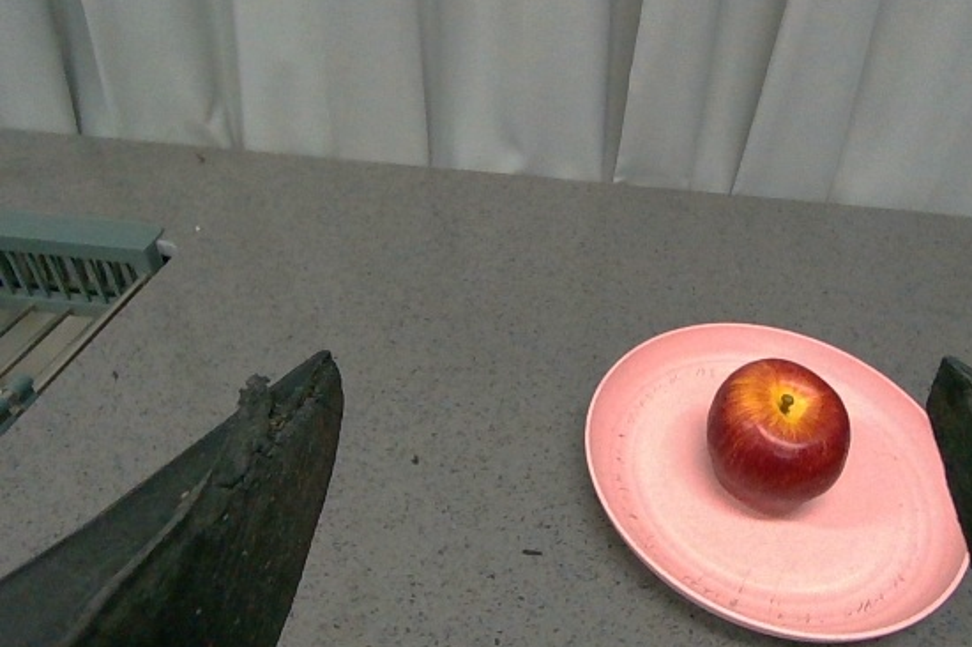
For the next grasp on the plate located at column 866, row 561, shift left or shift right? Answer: Right
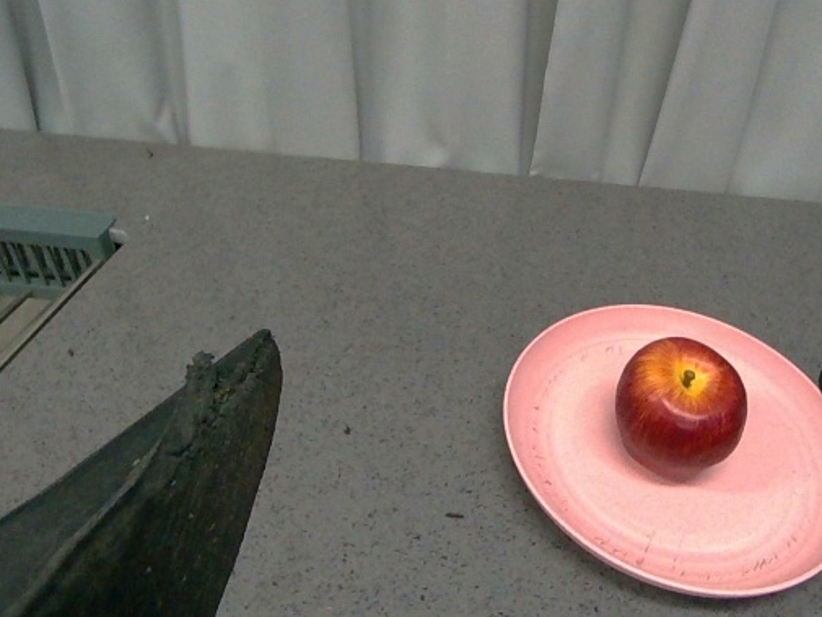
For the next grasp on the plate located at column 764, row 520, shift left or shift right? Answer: Right
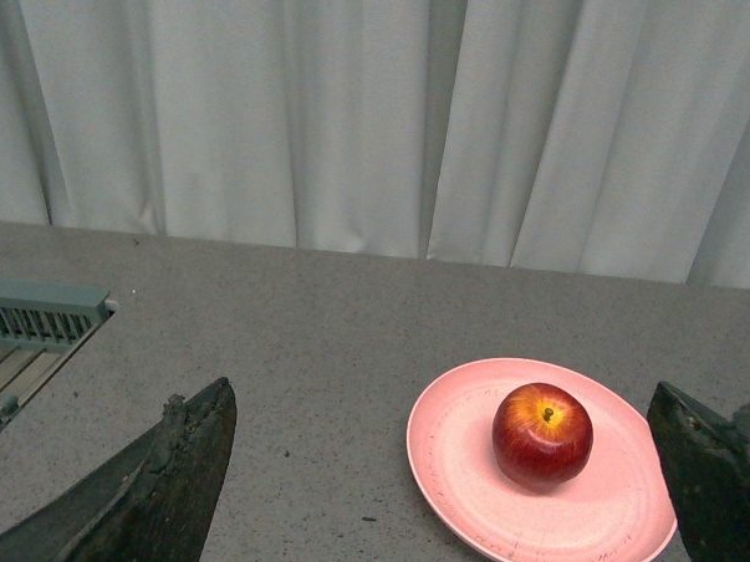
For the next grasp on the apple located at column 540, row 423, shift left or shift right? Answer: Right
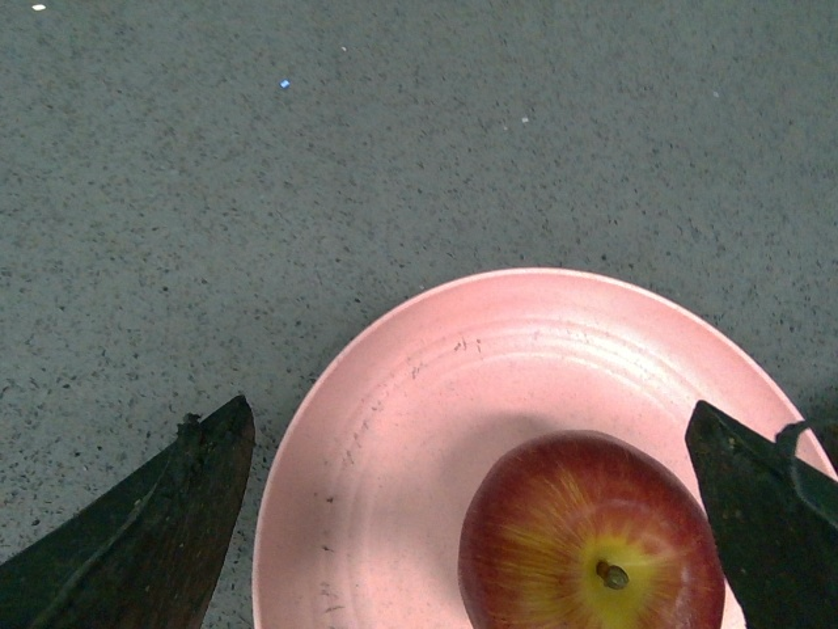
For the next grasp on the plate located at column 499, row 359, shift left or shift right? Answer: Right
